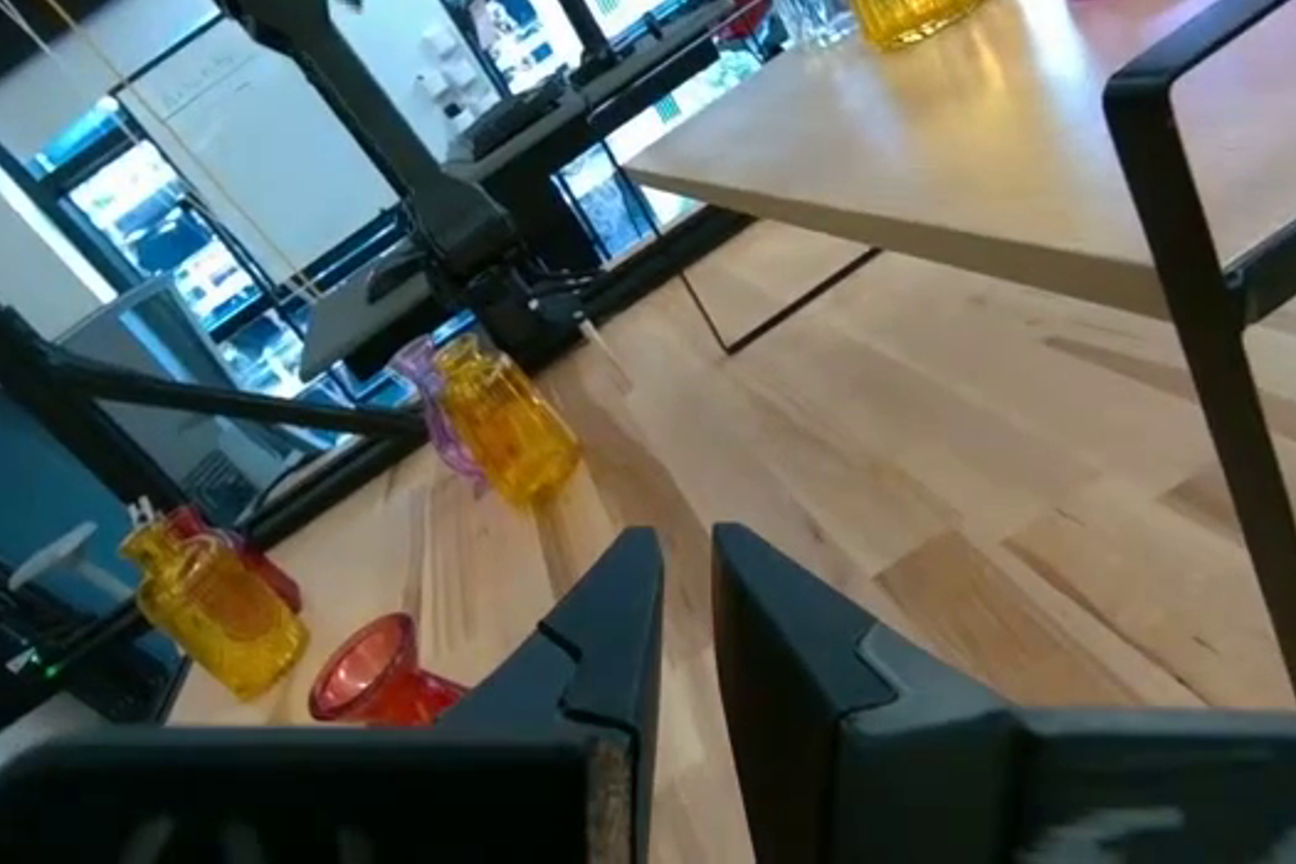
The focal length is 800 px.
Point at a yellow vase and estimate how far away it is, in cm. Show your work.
Location: (512, 430)
Opposite edges: (448, 346), (556, 490)
Apparent size = √((556 − 448)² + (490 − 346)²) = 180 px
True size ≈ 11.8 cm
Depth = focal length × true size / apparent size = 800 × 11.8 / 180 = 52.4 cm
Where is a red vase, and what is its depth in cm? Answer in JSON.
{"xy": [376, 689], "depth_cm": 25.3}
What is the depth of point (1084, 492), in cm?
29.2
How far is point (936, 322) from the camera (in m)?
0.437
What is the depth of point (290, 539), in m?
0.758
